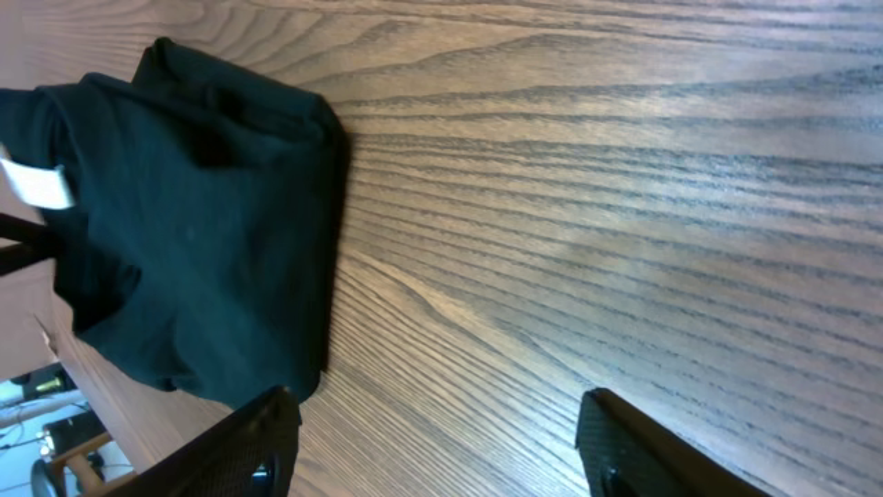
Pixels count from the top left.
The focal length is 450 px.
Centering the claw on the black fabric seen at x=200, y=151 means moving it 132 mm to the left and 17 mm up.
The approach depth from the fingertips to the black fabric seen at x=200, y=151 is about 172 mm.
